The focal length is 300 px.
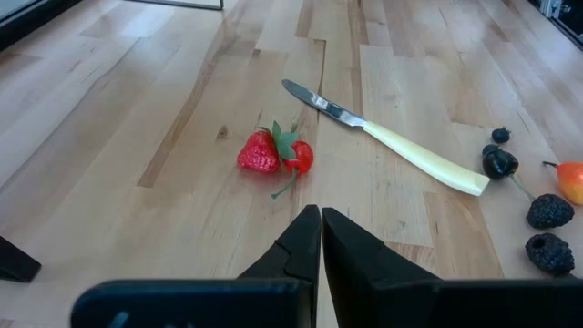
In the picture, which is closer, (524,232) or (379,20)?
(524,232)

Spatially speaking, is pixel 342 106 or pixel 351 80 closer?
pixel 342 106

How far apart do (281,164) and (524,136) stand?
0.794 feet

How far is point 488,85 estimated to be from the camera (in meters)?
0.341

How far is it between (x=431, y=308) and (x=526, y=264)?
0.711ft

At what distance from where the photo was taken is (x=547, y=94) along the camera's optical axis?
337mm

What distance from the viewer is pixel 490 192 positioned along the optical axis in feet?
0.775

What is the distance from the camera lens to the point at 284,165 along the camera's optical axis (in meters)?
0.229

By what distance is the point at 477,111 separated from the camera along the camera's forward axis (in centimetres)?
30.7

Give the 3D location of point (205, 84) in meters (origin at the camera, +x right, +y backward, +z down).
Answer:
(-0.093, -0.309, -0.087)

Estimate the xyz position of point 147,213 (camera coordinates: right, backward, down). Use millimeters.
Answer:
(-103, -205, 33)

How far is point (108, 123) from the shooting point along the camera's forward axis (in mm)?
262

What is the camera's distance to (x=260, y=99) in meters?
0.297

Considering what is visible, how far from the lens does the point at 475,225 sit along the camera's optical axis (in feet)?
0.706

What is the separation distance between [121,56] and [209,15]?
0.468 feet

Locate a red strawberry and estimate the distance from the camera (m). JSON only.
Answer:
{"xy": [258, 152], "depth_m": 0.221}

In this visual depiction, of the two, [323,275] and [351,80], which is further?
[351,80]

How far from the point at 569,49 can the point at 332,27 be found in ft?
1.113
